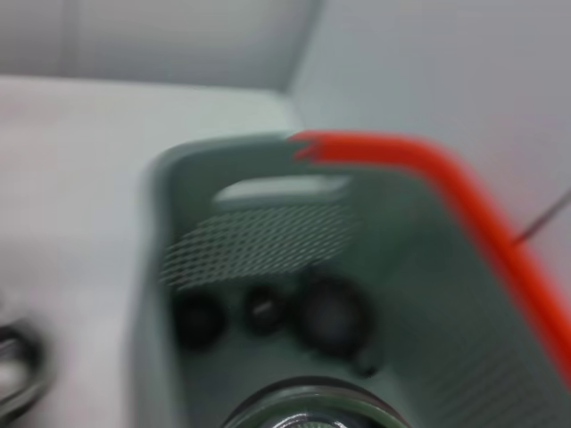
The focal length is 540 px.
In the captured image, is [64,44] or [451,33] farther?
[64,44]

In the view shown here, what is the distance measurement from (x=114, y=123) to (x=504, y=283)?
1.486 feet

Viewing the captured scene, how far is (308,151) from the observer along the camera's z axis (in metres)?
0.409

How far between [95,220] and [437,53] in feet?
1.195

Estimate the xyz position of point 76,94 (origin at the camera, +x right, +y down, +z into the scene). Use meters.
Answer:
(-0.252, -0.145, 0.640)

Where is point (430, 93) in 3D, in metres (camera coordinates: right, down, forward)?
(0.133, -0.119, 0.519)

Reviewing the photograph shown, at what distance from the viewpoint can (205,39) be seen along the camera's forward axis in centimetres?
70.5

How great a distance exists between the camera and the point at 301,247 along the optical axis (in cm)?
49.3

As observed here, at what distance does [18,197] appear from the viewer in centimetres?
52.0

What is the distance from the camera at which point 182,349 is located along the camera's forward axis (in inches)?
18.25

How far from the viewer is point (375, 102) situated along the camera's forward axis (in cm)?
58.9

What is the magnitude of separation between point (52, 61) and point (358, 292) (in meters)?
0.472

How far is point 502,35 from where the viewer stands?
0.450m

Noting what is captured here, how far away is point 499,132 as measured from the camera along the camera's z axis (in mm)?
448

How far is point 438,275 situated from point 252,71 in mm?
441

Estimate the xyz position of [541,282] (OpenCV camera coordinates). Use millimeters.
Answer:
(178, 46, 388)

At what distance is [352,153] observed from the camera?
0.431 metres

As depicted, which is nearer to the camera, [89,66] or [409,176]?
[409,176]

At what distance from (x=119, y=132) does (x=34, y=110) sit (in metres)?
0.091

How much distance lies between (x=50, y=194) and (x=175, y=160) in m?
0.249

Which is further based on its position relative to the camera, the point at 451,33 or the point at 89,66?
the point at 89,66
